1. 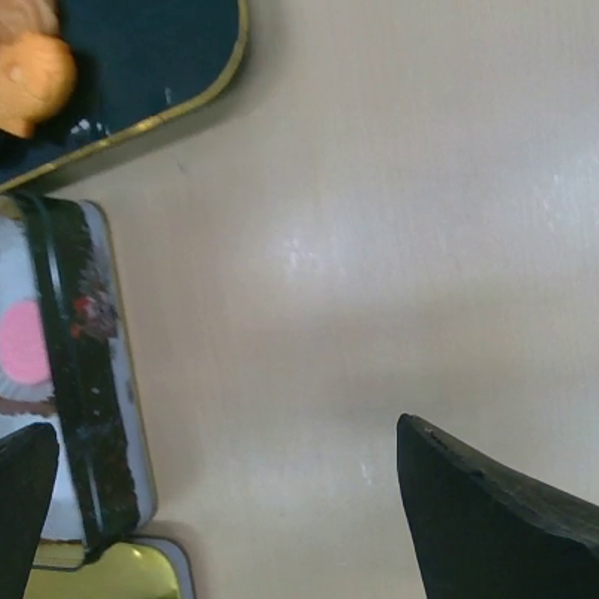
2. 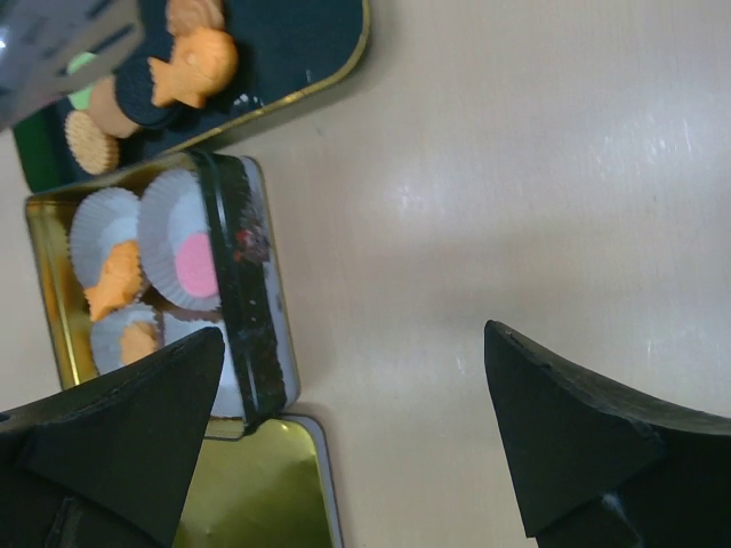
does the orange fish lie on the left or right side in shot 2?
left
